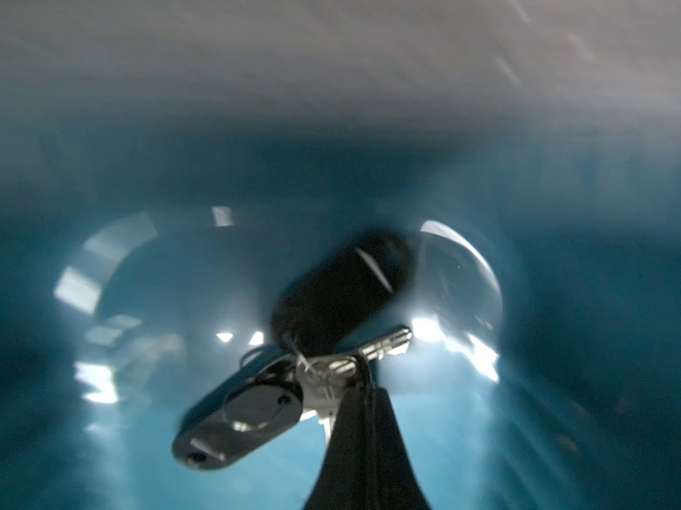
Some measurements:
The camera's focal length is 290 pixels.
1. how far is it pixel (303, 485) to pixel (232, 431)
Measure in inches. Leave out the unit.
1.4
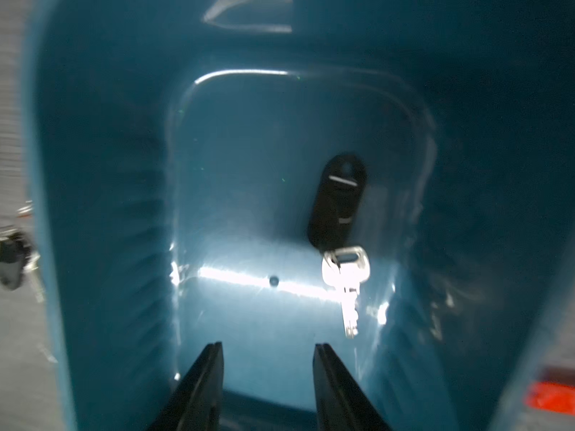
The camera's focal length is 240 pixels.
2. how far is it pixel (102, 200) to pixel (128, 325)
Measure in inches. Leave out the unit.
2.6
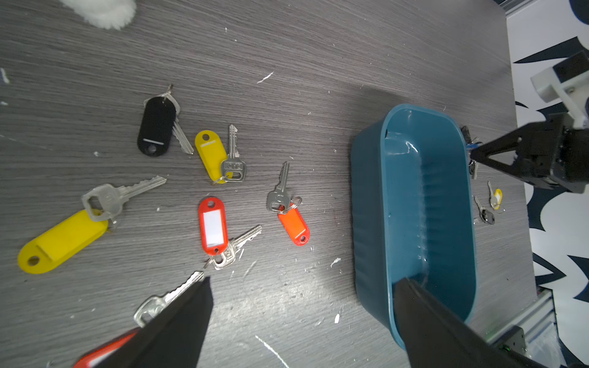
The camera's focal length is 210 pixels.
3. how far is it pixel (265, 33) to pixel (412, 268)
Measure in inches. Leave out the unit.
13.8
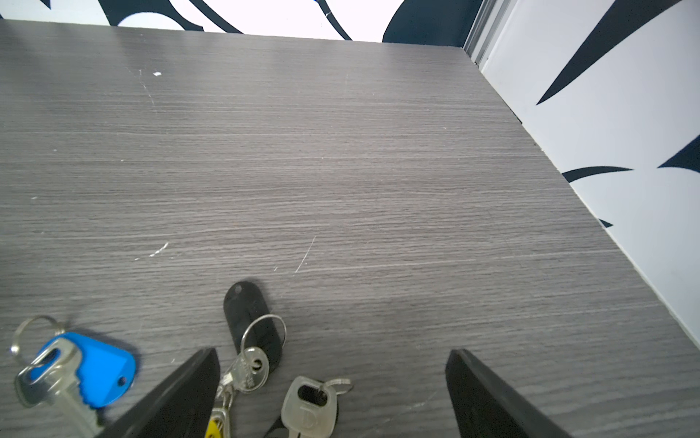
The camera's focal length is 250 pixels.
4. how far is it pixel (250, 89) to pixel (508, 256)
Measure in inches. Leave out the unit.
11.6
